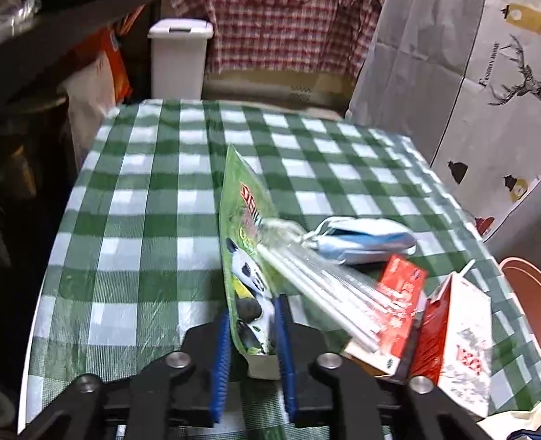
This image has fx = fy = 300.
How far is the spot at (x=469, y=301) from me, looking through this camera?
approx. 19.0 cm
Give me the direct distance from the checked table seen at (x=137, y=251) to the white lidded bin seen at (x=178, y=56).
approx. 79.3 cm
Is the checked table seen at (x=137, y=251) out past 10 cm from the camera? (yes/no)
yes
Need depth of the white lidded bin seen at (x=178, y=56) from the camera.
approx. 78.2 cm
Range to the spot at (x=92, y=294)?
approx. 17.5 cm
Roughly how far is the spot at (x=439, y=31) from the green panda pouch seen at (x=247, y=251) in the actual scene?
approx. 89.7 cm
